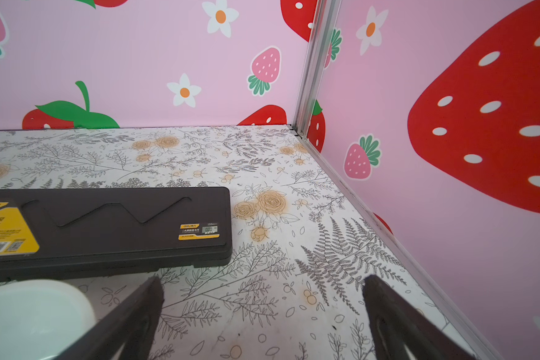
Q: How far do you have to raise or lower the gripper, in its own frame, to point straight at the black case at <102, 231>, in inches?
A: down by 1.9 in
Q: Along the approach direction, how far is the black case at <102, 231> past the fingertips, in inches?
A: about 3.6 in
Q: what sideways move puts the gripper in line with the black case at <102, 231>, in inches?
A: left by 5.9 in
